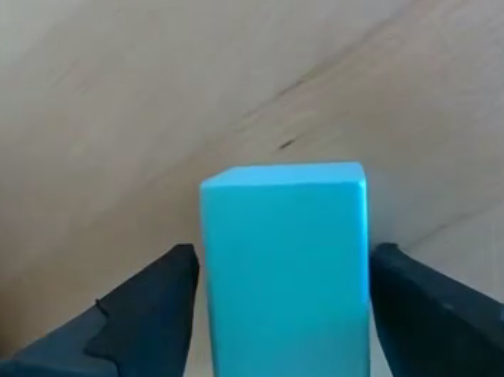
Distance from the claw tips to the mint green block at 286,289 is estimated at 0.023 m.
